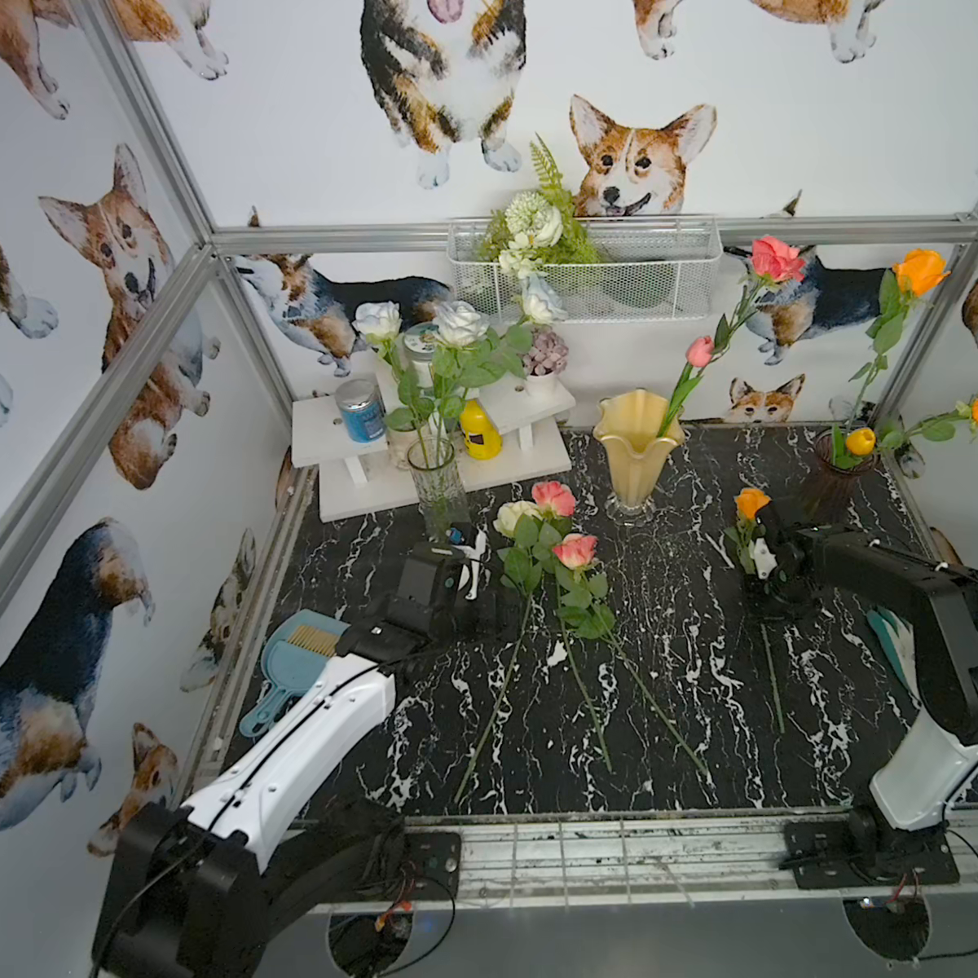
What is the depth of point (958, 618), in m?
0.51
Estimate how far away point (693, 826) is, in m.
0.79
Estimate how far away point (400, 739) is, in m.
0.85
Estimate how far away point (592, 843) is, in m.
0.78
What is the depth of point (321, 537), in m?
1.08
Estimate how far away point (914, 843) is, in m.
0.66
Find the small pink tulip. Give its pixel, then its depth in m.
(698, 352), 0.887 m
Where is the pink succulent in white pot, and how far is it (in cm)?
(548, 356), 99.6 cm
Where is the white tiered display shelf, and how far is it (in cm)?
(506, 428), 103.9 cm
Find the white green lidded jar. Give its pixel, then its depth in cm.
(419, 339), 91.9 cm
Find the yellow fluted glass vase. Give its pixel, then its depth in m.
(640, 429), 1.017 m
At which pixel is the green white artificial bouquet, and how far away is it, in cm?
(540, 229), 79.2 cm
